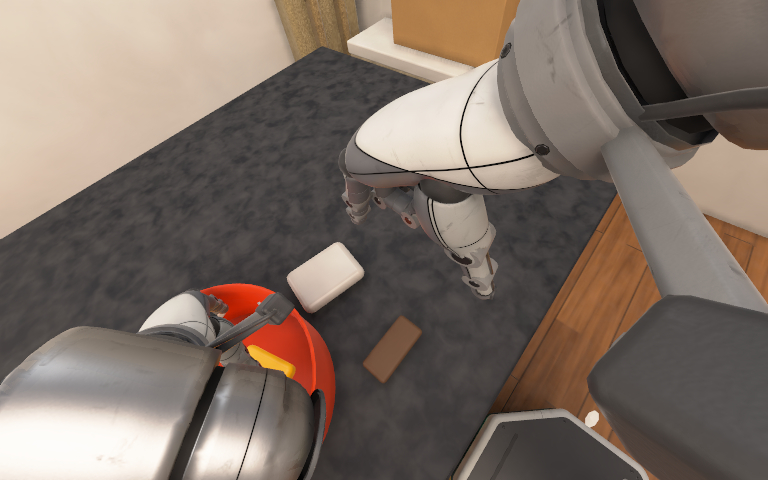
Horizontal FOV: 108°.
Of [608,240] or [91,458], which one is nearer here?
[91,458]

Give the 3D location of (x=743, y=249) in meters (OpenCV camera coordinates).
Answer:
(1.713, 0.045, 1.352)

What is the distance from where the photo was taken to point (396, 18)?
4.164ft

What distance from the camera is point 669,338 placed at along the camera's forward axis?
3.1 centimetres

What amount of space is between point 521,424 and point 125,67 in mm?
1873

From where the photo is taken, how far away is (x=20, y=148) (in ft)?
3.230

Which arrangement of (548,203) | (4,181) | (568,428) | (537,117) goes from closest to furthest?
1. (537,117)
2. (548,203)
3. (568,428)
4. (4,181)

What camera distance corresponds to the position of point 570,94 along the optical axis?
0.213ft

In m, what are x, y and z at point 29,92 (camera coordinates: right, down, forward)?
(-1.172, -0.487, 0.938)

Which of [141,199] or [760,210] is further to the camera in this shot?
[760,210]

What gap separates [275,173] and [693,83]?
0.962 m

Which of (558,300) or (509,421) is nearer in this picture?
(509,421)

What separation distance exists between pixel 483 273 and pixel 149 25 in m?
1.540

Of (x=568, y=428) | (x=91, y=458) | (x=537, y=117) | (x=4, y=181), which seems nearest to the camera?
(x=537, y=117)

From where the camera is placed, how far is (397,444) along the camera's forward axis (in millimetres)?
500

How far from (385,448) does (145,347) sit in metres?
0.490

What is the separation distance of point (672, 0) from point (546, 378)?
1.399 meters

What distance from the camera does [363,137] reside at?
0.463ft

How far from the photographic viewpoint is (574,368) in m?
1.161

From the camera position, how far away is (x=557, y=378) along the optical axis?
3.768 feet

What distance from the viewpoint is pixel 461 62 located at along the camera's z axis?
121.0 cm

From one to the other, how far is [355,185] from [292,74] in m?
1.315

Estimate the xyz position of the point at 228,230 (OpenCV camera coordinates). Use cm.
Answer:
(-43.9, -2.7, 80.0)
